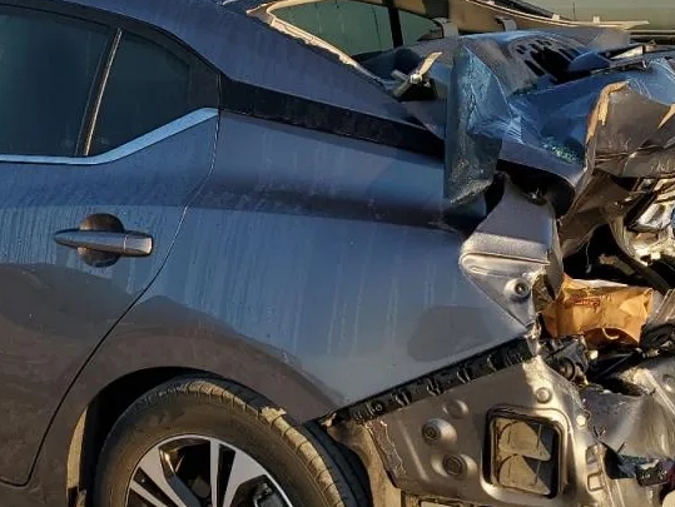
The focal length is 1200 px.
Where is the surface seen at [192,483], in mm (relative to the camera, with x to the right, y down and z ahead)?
(-364, 581, 2985)

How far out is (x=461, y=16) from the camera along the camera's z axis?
415 centimetres

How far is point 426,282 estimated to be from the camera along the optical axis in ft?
8.62

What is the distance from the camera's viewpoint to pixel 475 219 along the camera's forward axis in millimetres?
2658

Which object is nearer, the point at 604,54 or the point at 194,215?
the point at 194,215

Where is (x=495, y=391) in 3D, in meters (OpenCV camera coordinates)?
(0.33, 0.29, 2.60)

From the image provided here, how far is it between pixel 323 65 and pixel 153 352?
0.81m

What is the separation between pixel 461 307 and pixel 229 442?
660 mm

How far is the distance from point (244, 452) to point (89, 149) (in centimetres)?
89

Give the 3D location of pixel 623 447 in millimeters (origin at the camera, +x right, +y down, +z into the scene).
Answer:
(633, 438, 2812)

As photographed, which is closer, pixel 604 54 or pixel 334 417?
pixel 334 417

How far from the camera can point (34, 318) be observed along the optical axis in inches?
120

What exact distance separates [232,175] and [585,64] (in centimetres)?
106

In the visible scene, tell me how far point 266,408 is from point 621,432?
801 mm

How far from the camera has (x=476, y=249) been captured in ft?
8.60

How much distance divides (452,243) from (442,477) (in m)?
0.51

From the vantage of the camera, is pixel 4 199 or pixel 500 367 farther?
pixel 4 199

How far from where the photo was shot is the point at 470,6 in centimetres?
413

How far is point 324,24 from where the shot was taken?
345 centimetres

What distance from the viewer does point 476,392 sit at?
8.58ft

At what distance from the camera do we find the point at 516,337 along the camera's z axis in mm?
2582
